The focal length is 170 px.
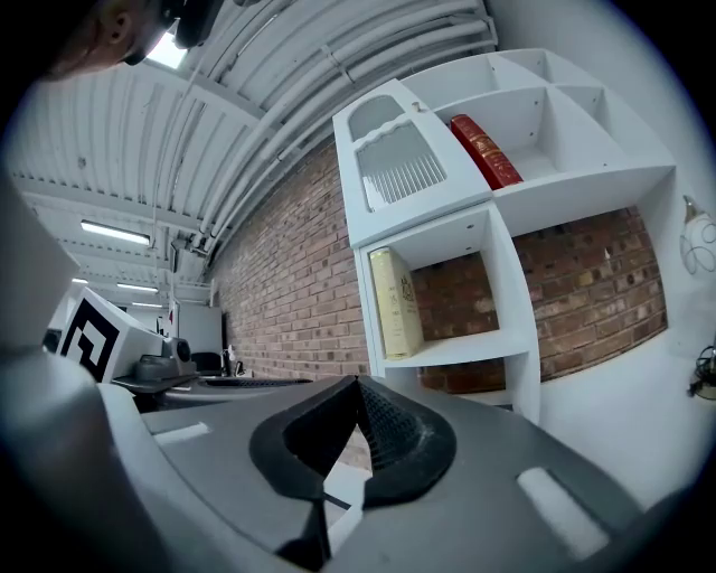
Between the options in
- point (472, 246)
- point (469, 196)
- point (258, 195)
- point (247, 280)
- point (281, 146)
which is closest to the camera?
point (469, 196)

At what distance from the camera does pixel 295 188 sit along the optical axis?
1.19 meters

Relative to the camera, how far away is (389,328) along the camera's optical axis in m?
0.32

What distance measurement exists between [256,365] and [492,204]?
163.7 cm

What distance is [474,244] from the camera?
38.3 centimetres

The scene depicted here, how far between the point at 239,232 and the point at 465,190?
2369 millimetres

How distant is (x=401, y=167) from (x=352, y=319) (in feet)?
1.96

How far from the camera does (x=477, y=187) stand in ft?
0.78

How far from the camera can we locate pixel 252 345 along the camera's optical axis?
126.3 cm

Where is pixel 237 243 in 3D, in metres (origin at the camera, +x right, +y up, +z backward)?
(-1.506, 0.554, -1.805)

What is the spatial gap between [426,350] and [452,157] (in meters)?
0.41

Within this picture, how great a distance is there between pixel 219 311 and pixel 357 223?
2.13 metres

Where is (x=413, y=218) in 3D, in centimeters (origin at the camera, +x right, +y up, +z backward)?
(10.5, 13.3, -30.2)

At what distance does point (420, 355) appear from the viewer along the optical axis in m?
0.30

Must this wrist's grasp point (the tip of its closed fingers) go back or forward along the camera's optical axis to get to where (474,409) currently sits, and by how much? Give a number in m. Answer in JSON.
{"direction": "back", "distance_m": 0.051}

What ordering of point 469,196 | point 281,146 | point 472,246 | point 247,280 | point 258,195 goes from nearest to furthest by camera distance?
point 469,196 → point 472,246 → point 281,146 → point 247,280 → point 258,195

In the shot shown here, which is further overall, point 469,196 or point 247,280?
point 247,280

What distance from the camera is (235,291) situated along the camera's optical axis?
1.61 metres

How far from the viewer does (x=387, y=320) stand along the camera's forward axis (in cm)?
32.3

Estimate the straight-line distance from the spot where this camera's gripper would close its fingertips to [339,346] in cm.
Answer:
70.0

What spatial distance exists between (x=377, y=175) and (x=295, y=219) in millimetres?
901

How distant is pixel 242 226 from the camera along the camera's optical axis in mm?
1813

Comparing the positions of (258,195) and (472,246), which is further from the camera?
(258,195)

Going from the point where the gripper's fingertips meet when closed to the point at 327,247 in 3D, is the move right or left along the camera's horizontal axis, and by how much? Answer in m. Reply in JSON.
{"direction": "left", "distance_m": 0.164}

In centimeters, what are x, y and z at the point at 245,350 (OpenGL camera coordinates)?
(-104.2, -58.0, -133.3)

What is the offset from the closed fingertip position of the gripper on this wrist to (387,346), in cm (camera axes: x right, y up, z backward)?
(6.3, -6.1, -21.1)
